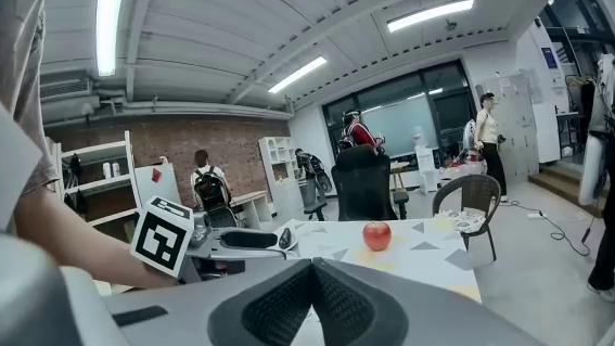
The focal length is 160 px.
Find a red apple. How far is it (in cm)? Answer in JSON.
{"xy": [378, 234], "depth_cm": 40.0}
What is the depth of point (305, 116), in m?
4.358
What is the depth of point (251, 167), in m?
3.601
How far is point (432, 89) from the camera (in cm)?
286.7
